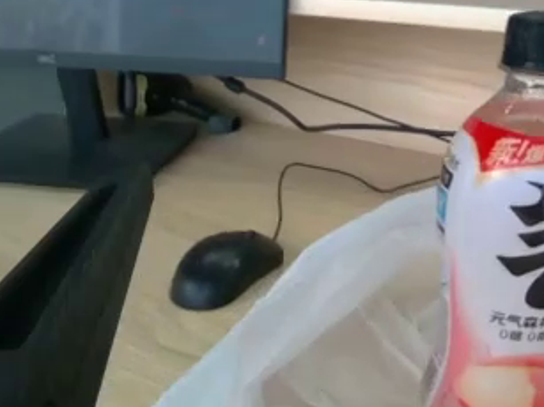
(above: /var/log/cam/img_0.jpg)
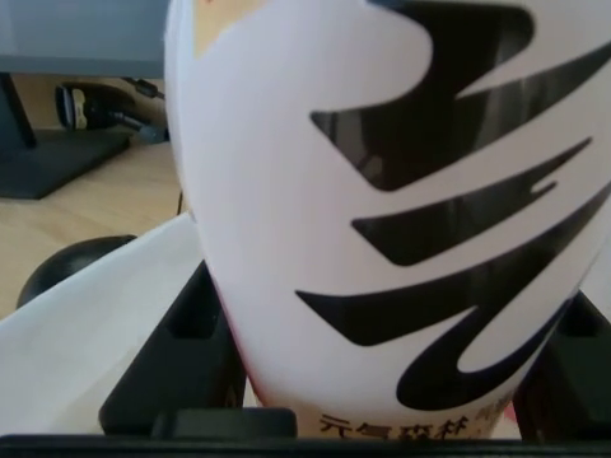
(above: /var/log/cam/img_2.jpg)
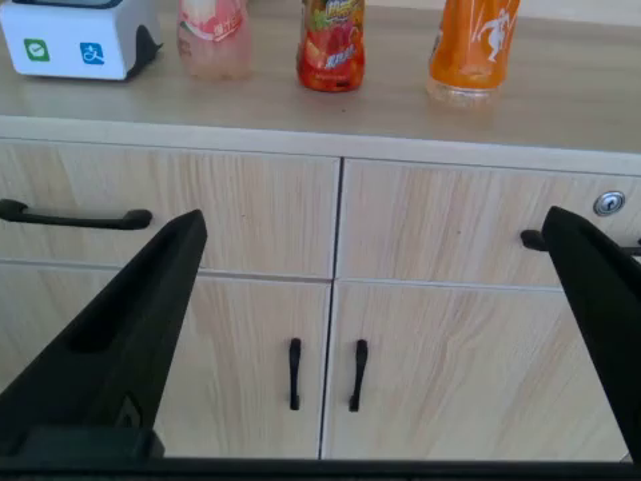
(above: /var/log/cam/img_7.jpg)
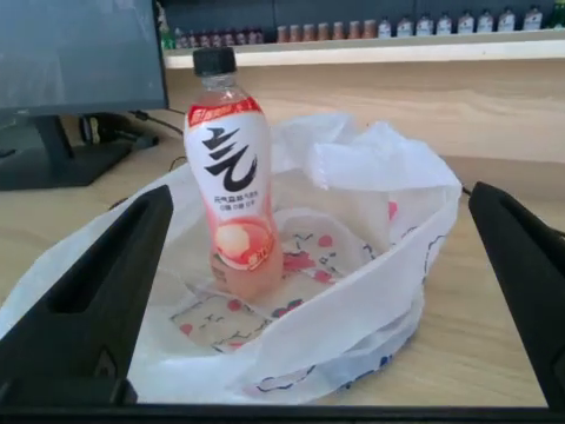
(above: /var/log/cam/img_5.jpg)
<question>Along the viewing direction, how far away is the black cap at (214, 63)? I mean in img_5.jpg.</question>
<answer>about 0.258 m</answer>
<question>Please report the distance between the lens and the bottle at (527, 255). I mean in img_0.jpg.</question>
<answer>about 0.184 m</answer>
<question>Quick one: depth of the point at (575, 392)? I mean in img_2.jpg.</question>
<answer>about 0.065 m</answer>
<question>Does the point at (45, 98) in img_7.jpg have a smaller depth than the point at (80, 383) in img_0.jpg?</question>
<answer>no</answer>
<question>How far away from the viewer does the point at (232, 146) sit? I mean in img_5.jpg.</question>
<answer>about 0.266 m</answer>
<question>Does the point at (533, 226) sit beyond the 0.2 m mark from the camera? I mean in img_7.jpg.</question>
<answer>yes</answer>
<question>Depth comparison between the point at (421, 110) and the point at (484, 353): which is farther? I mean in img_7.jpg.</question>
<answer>the point at (484, 353)</answer>
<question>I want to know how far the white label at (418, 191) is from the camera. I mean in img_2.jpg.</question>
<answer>about 0.049 m</answer>
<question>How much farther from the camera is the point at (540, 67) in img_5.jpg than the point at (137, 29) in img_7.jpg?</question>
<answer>0.107 m</answer>
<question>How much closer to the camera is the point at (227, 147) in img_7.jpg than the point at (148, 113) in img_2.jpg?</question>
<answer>0.266 m</answer>
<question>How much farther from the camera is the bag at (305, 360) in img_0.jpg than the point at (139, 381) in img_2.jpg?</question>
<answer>0.239 m</answer>
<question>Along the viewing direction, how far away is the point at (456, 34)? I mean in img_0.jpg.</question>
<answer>about 0.541 m</answer>
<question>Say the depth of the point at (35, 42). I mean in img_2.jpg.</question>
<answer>about 0.389 m</answer>
